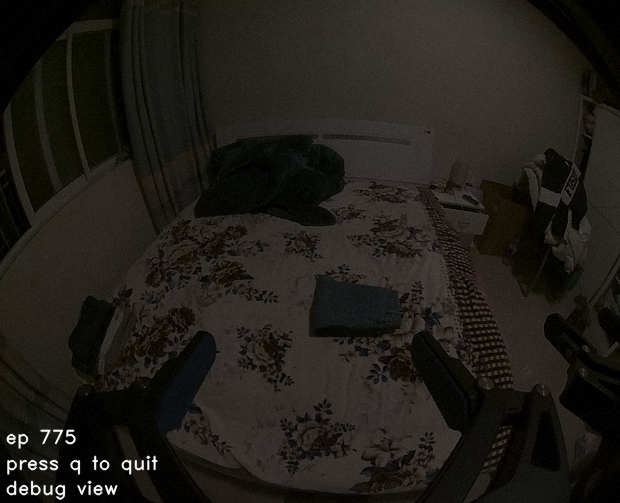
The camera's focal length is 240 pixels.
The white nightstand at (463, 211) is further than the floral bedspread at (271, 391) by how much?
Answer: The white nightstand at (463, 211) is 1.08 m farther back.
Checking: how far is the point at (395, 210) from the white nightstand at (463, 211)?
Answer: It comes to 0.79 m.
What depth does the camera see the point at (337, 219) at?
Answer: 1.59 m or so.
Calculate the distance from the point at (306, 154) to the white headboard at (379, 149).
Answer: They're about 0.86 m apart.
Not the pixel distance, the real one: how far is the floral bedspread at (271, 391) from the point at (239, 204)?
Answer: About 1.30 m.
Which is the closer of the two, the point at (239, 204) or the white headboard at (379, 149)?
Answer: That would be the point at (239, 204).
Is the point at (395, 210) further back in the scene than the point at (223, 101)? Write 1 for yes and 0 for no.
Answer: 0
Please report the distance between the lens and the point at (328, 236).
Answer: That's 1.44 m.
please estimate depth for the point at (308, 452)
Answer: About 0.60 m.
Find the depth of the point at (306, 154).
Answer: I'd say 1.73 m.
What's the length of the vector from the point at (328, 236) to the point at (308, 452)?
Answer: About 1.16 m apart.
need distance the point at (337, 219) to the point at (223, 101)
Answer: It's about 1.89 m.
